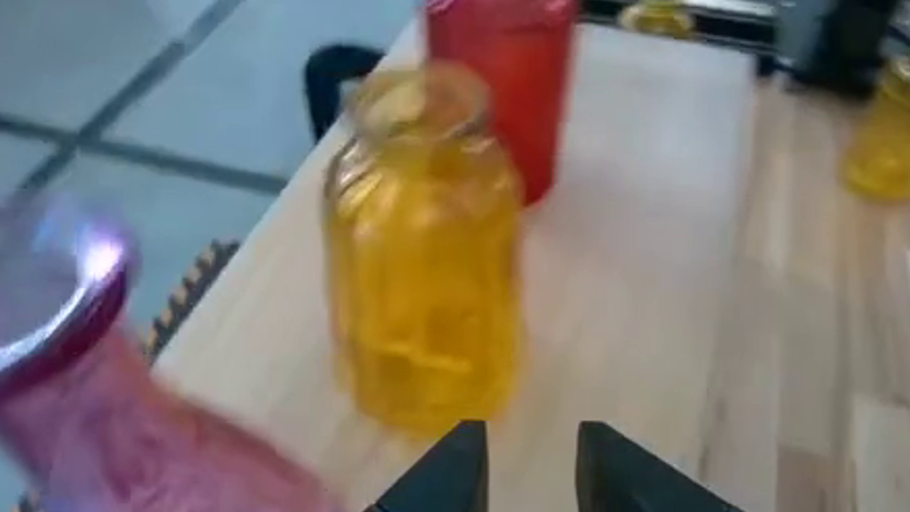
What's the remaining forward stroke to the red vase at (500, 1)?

around 160 mm

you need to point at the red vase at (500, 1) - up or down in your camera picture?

up

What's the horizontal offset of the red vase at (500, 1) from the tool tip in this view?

left 3 mm

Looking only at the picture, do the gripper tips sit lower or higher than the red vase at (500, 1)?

lower

